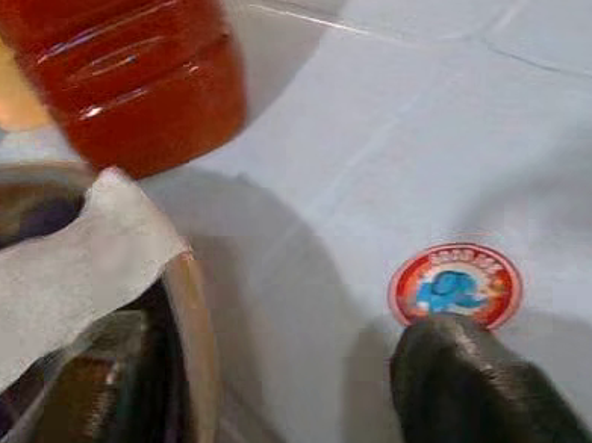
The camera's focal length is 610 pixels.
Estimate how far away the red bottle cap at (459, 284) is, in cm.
11.3
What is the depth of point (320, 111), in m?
0.172
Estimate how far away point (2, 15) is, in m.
0.148
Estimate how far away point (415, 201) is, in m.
0.136
